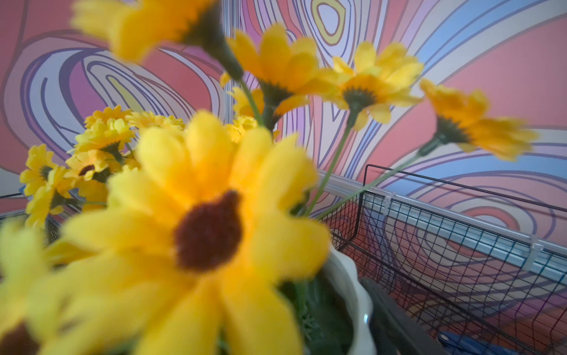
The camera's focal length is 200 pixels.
Tell me if the spot at (447, 271) is farther away than the spot at (271, 145).
=> yes
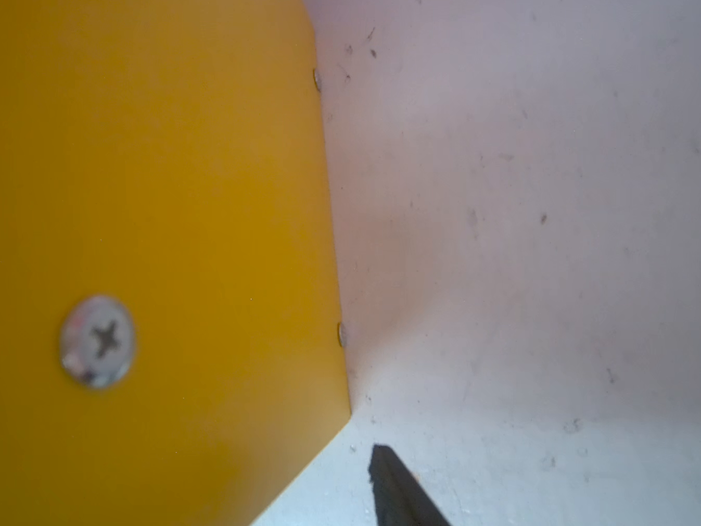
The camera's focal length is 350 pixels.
Tell me if the spot at (328, 57) is farther away than the spot at (659, 218).
=> yes
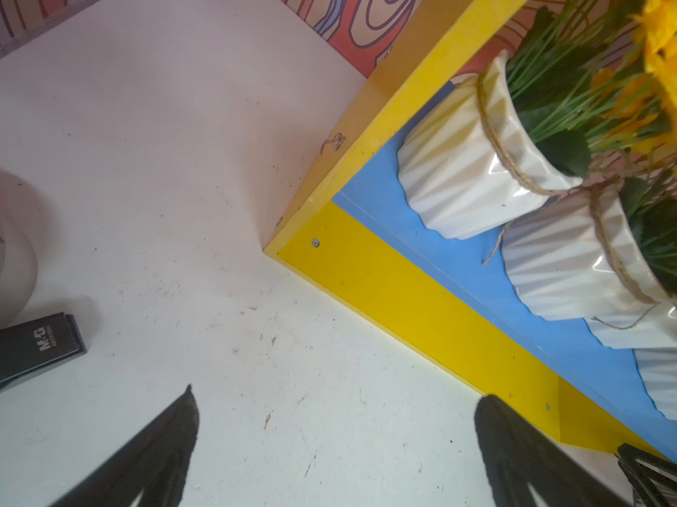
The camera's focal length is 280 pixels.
Tell me if the spot at (653, 400) is farther away than the spot at (129, 325).
=> yes
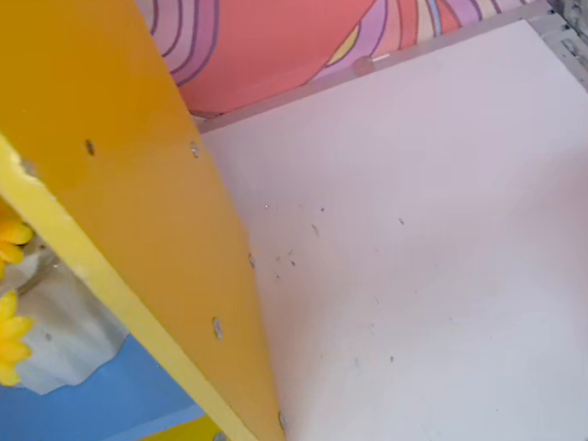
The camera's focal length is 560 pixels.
Tell me if the spot at (305, 35) is farther away than the spot at (26, 267).
=> yes
